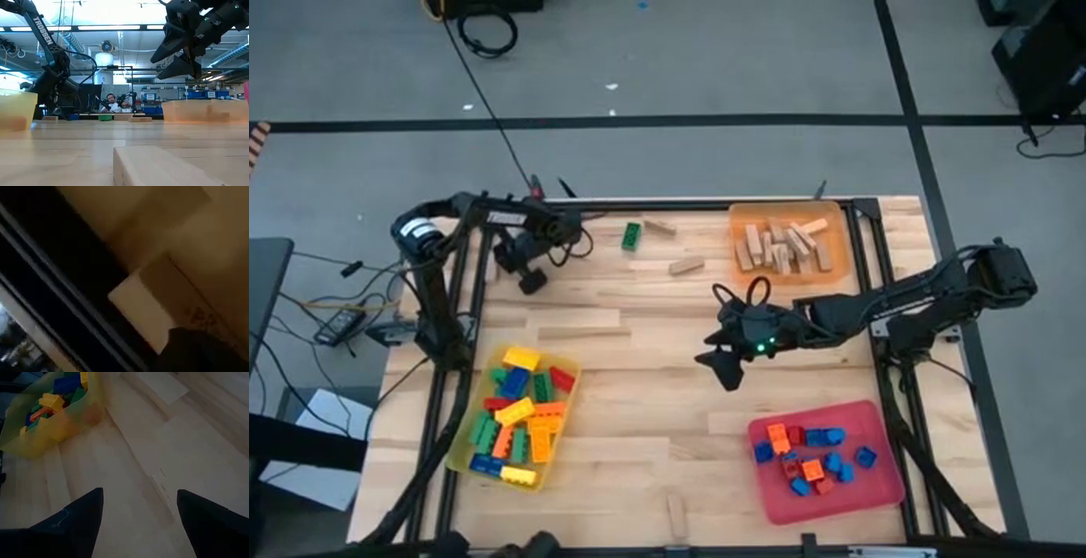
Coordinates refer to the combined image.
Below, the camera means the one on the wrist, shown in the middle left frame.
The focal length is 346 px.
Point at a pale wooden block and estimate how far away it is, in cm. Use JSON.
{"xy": [163, 291], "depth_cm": 10.6}
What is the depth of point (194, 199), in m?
0.087
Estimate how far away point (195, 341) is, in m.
0.096
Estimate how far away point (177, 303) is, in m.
0.107
